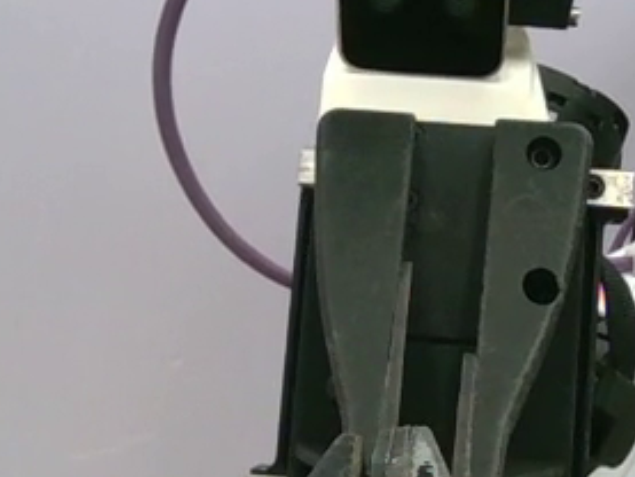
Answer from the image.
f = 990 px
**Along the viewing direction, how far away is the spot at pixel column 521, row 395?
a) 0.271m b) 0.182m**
b

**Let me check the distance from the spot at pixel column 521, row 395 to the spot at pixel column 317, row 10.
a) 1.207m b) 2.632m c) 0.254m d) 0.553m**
d

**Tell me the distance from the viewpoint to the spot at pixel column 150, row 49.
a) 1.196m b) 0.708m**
b

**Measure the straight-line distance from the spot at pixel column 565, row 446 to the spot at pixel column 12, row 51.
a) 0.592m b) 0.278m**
a

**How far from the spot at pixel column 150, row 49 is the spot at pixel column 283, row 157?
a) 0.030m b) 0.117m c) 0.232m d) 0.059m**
b

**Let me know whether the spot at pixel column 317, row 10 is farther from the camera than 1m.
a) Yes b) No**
b

